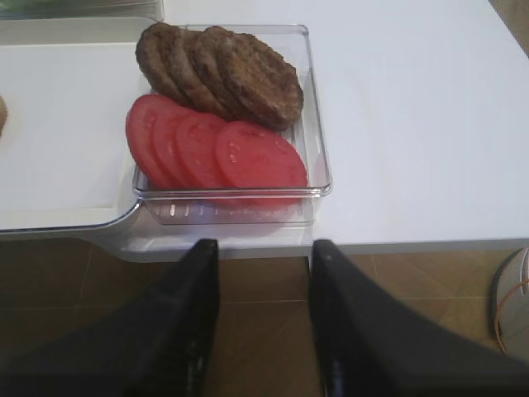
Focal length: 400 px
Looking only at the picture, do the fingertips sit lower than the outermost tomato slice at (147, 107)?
Yes.

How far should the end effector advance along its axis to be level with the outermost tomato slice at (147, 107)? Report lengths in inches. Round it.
About 7 in.

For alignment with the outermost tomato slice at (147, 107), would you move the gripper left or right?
left

